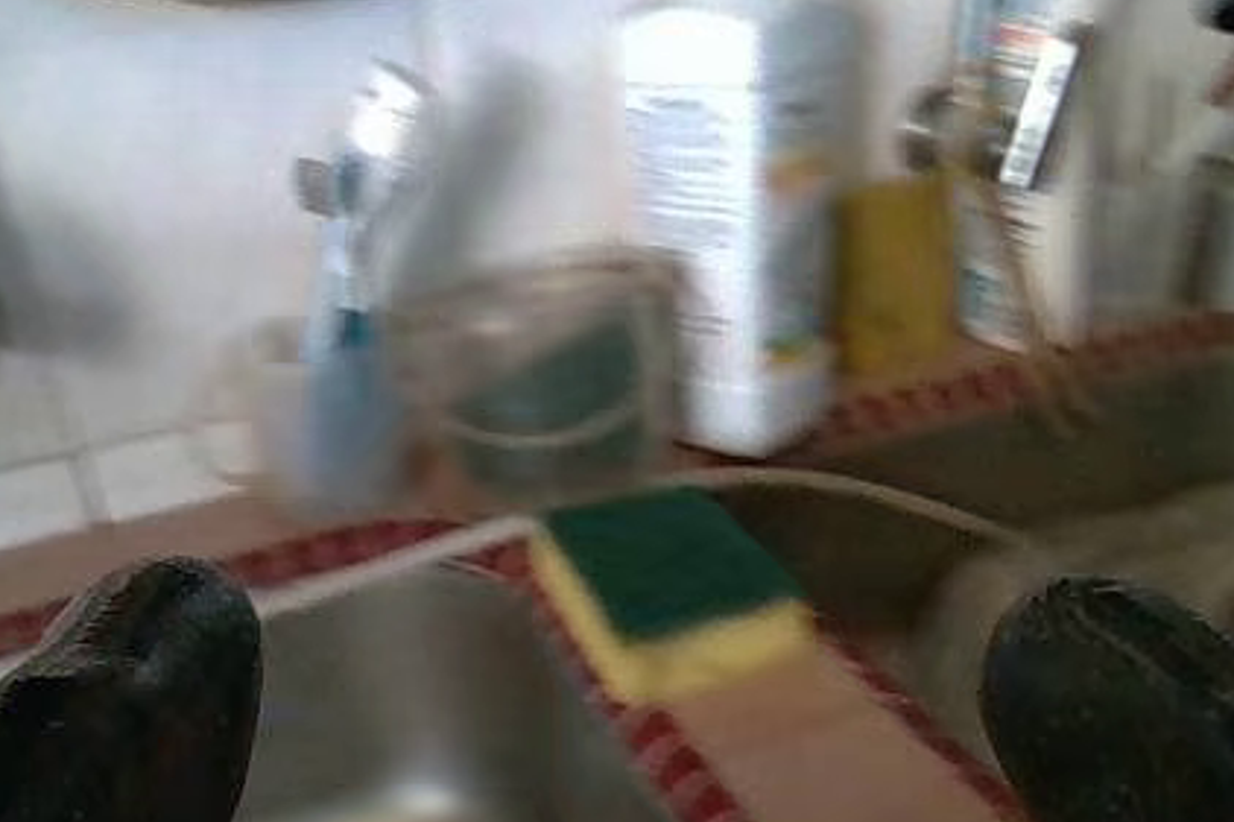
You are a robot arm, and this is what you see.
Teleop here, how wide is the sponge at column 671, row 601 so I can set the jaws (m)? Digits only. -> 0.073
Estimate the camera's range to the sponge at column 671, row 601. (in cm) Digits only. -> 39.8
